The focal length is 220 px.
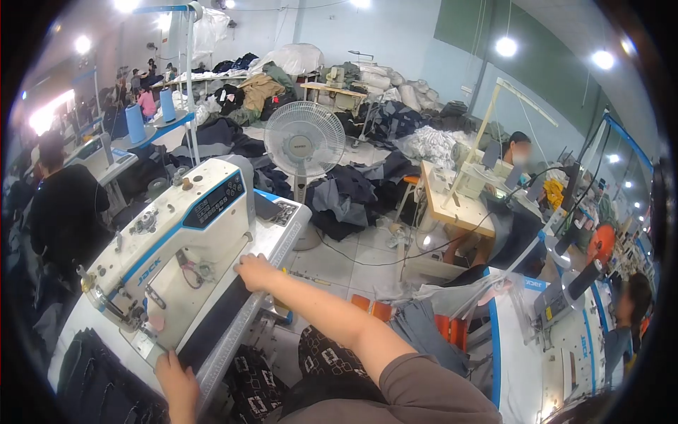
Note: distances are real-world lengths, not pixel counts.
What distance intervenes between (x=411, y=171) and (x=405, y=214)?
456 mm

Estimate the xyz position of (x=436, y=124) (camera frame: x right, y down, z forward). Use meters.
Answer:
(1.399, -1.227, 2.613)

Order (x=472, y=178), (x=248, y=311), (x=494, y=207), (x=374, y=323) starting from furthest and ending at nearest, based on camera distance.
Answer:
(x=472, y=178), (x=494, y=207), (x=248, y=311), (x=374, y=323)

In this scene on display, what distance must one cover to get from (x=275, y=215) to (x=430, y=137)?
2.606 metres

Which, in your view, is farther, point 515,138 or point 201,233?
point 515,138

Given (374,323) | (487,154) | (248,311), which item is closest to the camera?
(374,323)

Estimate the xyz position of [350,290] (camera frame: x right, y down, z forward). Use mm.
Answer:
(94, 470, 1264)

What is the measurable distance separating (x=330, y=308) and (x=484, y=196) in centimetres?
102.3

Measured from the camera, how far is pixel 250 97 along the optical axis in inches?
107.33

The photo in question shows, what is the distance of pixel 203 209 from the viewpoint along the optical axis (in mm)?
388

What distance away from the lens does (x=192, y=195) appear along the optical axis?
0.368 meters

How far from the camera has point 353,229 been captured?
150.9 centimetres

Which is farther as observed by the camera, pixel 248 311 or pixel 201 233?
pixel 248 311

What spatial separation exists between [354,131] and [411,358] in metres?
2.574

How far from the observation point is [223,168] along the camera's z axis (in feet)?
1.499

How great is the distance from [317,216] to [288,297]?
1072 mm

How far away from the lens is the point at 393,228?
5.351ft

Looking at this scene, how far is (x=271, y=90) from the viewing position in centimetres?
273.0

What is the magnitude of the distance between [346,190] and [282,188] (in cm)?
56.9

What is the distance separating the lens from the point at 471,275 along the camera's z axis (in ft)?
2.939

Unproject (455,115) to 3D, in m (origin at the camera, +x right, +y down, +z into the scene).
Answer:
(1.604, -1.295, 2.374)

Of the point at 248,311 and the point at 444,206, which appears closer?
the point at 248,311

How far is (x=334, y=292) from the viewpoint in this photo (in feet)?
4.143
